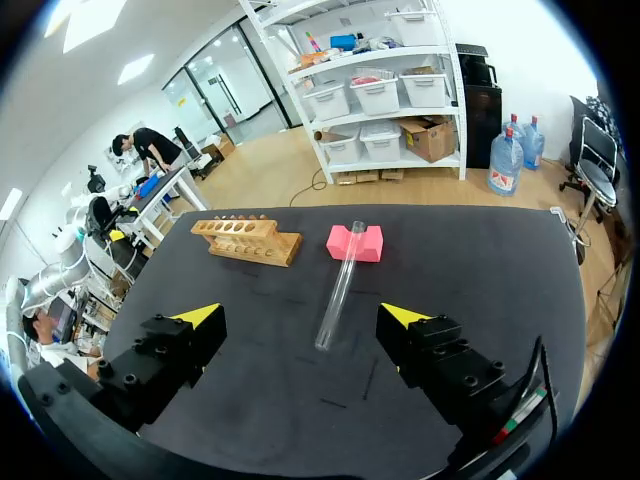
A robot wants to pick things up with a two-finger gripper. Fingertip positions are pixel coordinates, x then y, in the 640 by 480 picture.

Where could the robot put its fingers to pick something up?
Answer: [[327, 256], [381, 263]]

